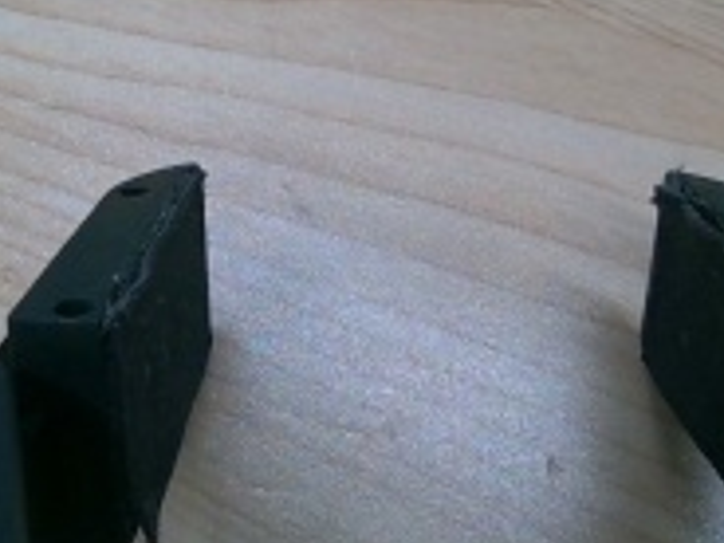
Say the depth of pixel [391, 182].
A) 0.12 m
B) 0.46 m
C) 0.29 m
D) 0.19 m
A) 0.12 m
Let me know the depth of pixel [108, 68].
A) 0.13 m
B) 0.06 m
A) 0.13 m
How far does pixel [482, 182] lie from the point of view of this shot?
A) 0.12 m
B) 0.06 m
A) 0.12 m
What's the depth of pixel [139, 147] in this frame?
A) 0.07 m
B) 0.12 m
B) 0.12 m
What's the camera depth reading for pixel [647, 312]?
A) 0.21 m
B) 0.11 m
B) 0.11 m
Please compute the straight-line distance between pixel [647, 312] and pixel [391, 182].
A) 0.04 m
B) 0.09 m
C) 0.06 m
A) 0.04 m
